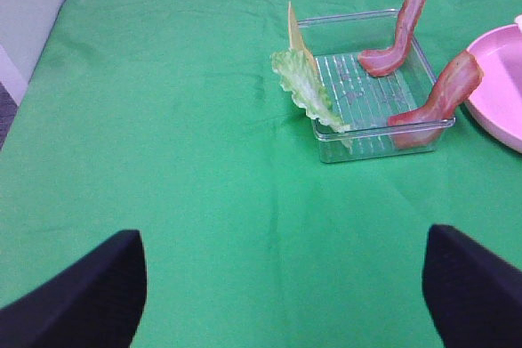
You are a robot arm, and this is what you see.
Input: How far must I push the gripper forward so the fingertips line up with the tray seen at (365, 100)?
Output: 38.5 centimetres.
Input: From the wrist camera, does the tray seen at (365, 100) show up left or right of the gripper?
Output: Right.
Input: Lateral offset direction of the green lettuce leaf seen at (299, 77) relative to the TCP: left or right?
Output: Right.
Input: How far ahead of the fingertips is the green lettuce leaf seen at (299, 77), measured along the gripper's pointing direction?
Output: 32.4 centimetres.
